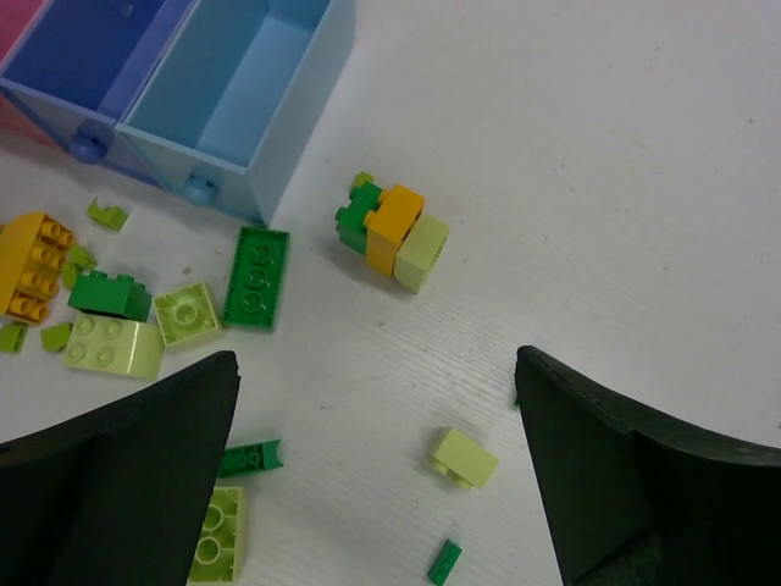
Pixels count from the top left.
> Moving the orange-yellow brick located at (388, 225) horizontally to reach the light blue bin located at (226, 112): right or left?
left
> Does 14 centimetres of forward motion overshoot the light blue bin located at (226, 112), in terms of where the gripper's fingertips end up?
no
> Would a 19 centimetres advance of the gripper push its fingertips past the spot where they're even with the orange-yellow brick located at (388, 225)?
yes
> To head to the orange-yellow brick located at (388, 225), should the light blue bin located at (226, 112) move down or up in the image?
down
